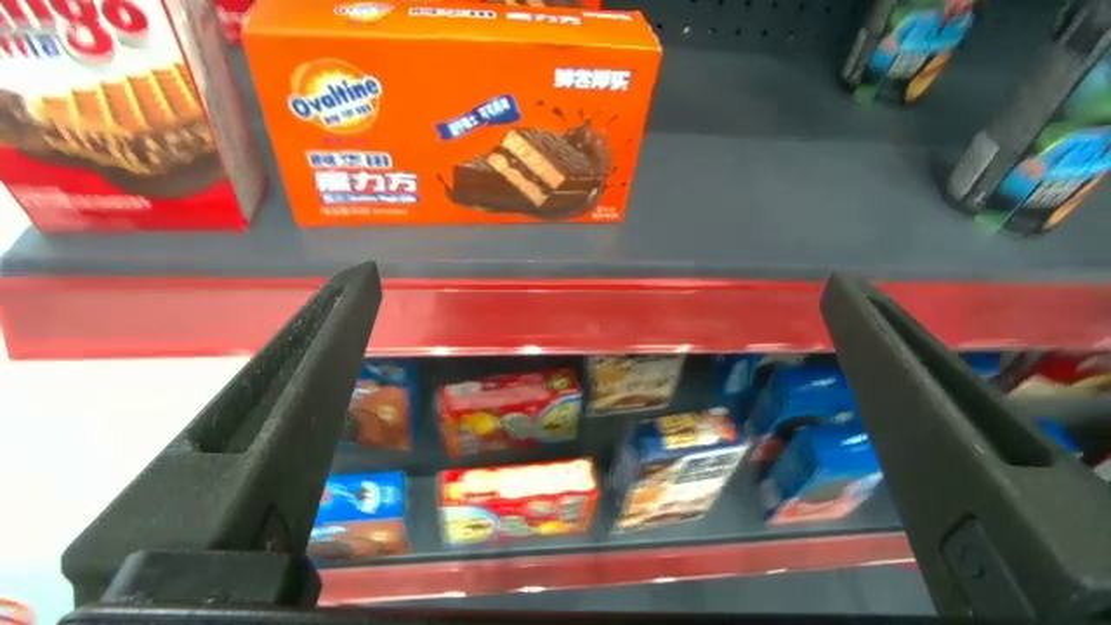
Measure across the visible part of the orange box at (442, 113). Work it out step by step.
Actual size ≈ 16.5 cm
Edges: (262, 112), (645, 116)
Size in pixels = sqrt((645 - 262)^2 + (116 - 112)^2) = 383 px
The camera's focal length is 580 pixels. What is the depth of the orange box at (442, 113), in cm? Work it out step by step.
Distance = focal length * actual size / size in pixels = 580 * 16.5 / 383 = 25.0 cm
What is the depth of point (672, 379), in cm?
67.5
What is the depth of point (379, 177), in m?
0.267
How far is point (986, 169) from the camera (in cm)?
34.9
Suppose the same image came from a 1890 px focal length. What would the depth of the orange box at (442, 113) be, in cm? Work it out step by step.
Distance = focal length * actual size / size in pixels = 1890 * 16.5 / 383 = 81.4 cm
